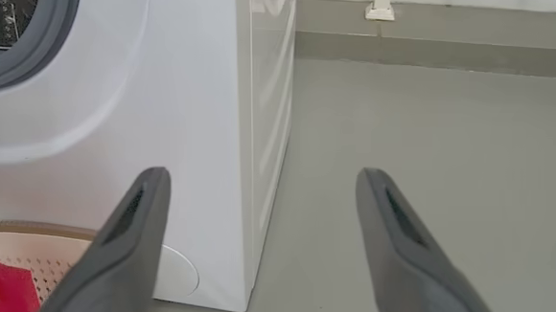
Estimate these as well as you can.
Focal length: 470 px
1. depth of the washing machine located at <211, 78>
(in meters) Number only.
0.396
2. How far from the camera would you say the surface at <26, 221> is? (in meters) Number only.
0.543
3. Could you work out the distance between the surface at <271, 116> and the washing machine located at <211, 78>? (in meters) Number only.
0.230
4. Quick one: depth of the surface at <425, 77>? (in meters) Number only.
1.166
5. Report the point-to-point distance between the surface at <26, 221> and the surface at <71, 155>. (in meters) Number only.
0.138
